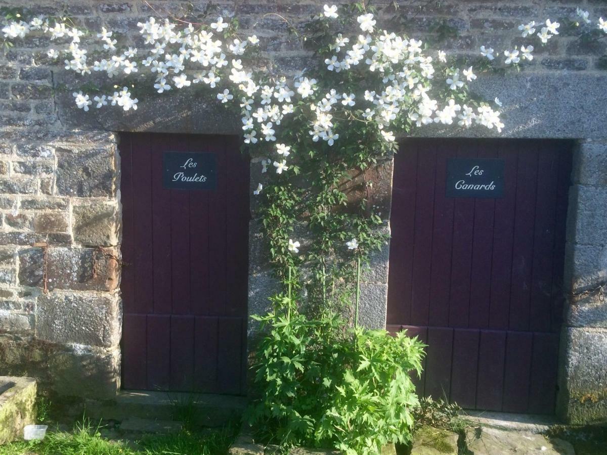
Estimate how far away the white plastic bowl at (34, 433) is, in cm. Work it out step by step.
Endpoints: (23, 432), (46, 432)
Actual size: about 15.3 cm
Apparent size = 46 - 23 = 23 px
Focal length: about 590 px
Distance = focal length * actual size / apparent size = 590 * 15.3 / 23 = 392.5 cm
